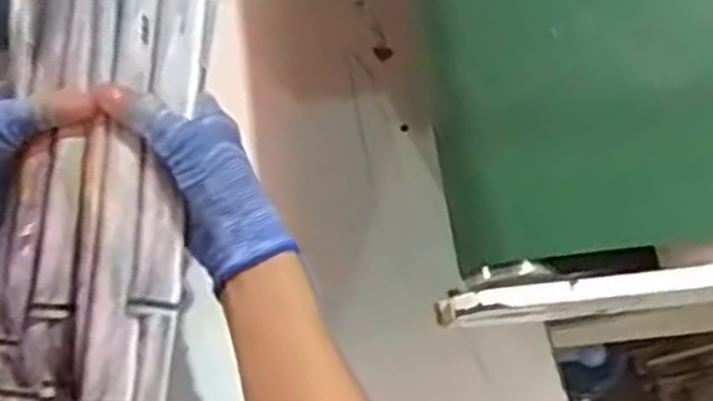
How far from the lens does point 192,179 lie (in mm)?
440

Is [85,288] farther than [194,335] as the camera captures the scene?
No

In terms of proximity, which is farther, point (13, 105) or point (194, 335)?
point (194, 335)

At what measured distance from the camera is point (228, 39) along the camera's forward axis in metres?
0.579

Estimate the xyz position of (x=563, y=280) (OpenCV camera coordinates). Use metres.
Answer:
(0.098, 0.037, 0.404)

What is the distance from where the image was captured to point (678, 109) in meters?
0.440

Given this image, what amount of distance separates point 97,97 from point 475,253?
0.218 meters

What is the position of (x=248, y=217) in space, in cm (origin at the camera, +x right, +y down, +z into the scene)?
(-5.9, 0.9, 44.1)

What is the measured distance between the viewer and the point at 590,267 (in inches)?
16.09

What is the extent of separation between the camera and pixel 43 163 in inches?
17.50

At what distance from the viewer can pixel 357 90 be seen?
0.603 metres

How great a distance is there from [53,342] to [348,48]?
304 mm

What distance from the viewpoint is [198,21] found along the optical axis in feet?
1.580

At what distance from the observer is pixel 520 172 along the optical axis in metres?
0.431

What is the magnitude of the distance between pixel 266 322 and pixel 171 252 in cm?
6.9

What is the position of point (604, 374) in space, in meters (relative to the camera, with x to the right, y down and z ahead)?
(0.224, 0.157, 0.781)

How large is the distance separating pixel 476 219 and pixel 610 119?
0.088 metres

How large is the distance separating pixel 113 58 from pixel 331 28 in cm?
20.2

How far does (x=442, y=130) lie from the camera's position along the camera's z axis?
0.421 m

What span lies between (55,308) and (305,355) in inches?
5.51
